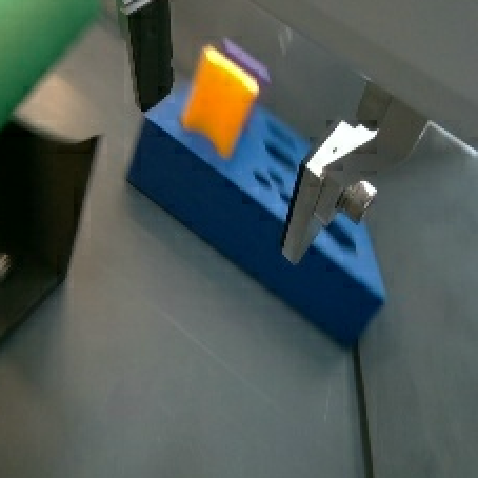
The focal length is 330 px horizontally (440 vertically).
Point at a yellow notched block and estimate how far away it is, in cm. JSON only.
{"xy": [222, 95], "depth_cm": 28.2}
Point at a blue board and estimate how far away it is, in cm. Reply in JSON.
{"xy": [239, 205], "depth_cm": 27.3}
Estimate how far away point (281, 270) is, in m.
0.281
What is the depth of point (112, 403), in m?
0.165
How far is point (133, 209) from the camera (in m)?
0.272
